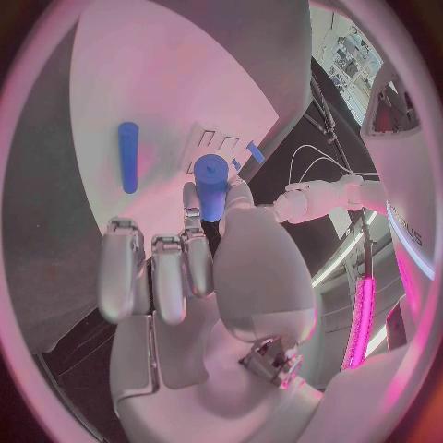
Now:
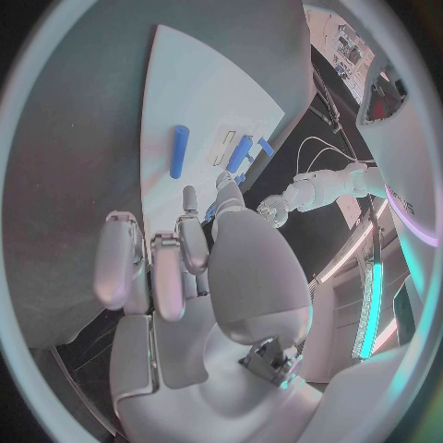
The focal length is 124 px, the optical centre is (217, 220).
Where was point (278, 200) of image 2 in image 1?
[267, 210]
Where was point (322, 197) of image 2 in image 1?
[315, 210]
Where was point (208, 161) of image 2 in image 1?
[180, 168]
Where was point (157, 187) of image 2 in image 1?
[112, 203]
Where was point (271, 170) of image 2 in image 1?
[262, 177]
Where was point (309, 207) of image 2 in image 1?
[301, 219]
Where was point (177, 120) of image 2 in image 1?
[123, 116]
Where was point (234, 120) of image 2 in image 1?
[214, 117]
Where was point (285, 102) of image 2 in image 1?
[280, 104]
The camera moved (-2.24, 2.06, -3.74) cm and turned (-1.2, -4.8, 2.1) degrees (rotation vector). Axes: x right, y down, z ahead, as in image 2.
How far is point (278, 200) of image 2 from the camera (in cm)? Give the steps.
Same point in image 1: (267, 210)
Lens distortion: too large to triangulate
Depth by eye ≈ 42.1 cm
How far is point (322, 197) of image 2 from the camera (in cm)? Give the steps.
Same point in image 1: (315, 210)
Lens distortion: too large to triangulate
Depth by eye ≈ 32.8 cm
